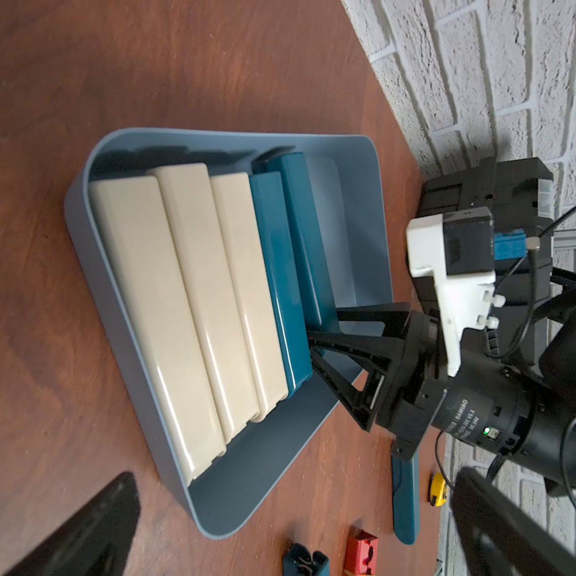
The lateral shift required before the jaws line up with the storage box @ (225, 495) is 4.3 cm to the left.
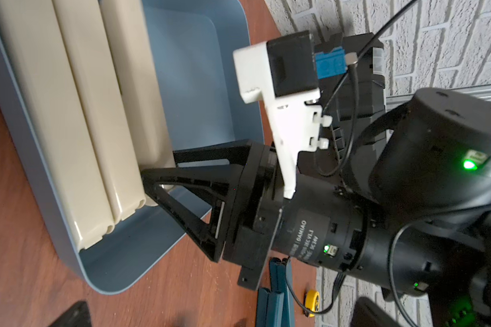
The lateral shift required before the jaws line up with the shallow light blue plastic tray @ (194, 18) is 3.5 cm to the left.
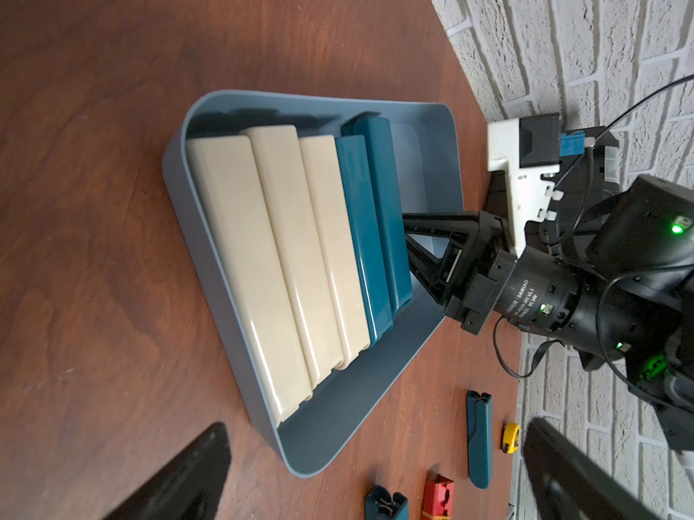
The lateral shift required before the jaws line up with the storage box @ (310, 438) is 4.3 cm to the left.
